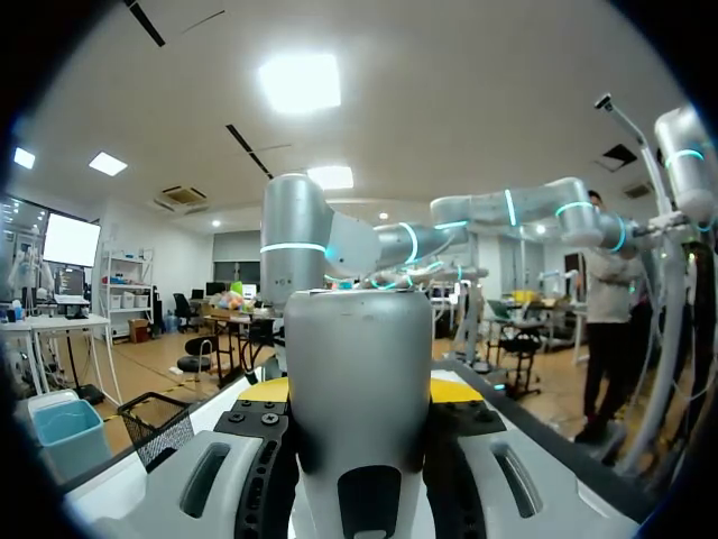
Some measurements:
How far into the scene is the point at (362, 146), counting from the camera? 2.4 m
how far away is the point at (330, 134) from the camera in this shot 2.2 m
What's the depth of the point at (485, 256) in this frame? 4.9 m
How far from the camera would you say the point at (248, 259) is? 4.9 m
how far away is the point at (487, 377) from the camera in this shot 1.7 m
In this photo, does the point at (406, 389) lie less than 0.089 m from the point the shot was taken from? yes
